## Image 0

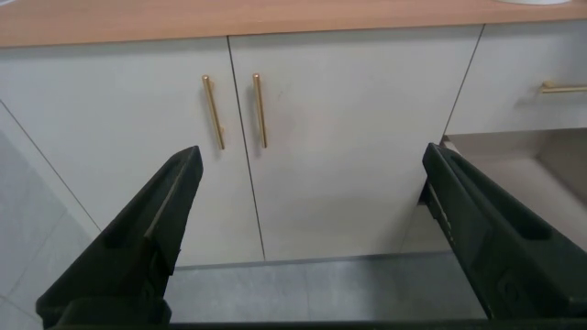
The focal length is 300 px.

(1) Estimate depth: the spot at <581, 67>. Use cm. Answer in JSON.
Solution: {"value_cm": 53.7}
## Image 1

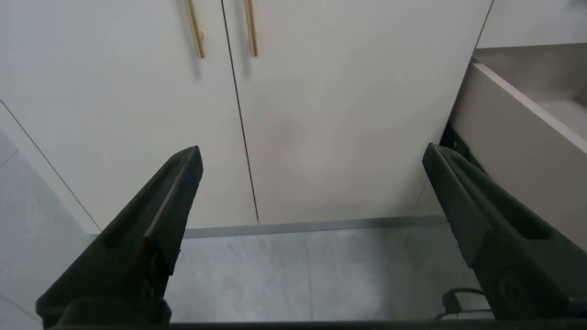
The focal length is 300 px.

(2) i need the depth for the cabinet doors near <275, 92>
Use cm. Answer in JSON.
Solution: {"value_cm": 52.9}
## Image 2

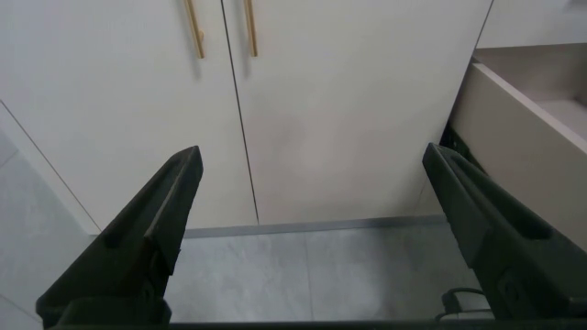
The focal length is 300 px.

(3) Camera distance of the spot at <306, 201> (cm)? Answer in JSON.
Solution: {"value_cm": 73.2}
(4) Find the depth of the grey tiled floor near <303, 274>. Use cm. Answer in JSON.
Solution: {"value_cm": 79.9}
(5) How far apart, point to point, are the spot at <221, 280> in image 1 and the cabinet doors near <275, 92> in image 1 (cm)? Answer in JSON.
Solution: {"value_cm": 52.6}
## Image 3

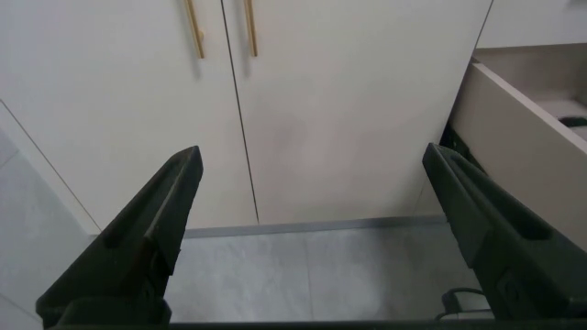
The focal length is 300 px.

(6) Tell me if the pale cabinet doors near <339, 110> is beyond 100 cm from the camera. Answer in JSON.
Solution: {"value": false}
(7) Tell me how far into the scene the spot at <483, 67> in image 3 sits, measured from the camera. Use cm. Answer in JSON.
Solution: {"value_cm": 52.9}
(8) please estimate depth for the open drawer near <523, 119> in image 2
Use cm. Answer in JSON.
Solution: {"value_cm": 43.6}
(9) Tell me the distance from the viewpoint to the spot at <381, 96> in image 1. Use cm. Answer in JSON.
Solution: {"value_cm": 54.9}
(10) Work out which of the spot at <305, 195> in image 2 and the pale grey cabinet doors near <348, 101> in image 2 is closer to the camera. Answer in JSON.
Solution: {"value": "pale grey cabinet doors near <348, 101> in image 2"}
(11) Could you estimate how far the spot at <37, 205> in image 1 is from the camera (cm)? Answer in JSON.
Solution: {"value_cm": 60.8}
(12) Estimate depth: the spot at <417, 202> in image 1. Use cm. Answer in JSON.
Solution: {"value_cm": 76.3}
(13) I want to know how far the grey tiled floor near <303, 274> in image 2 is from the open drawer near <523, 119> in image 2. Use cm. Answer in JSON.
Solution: {"value_cm": 59.4}
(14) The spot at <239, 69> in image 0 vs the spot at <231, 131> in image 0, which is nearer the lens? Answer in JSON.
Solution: {"value": "spot at <239, 69> in image 0"}
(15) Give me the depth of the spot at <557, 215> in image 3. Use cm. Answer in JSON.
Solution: {"value_cm": 39.8}
